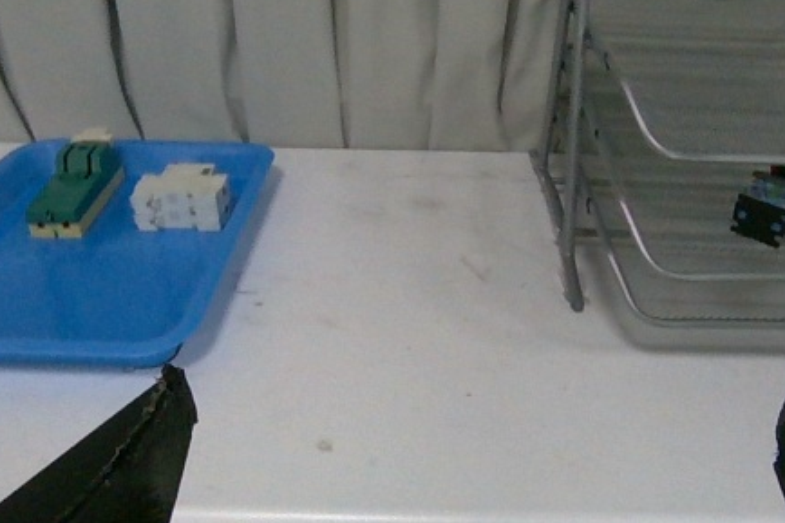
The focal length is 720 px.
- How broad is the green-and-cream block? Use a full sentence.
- The width of the green-and-cream block is 5.2 centimetres.
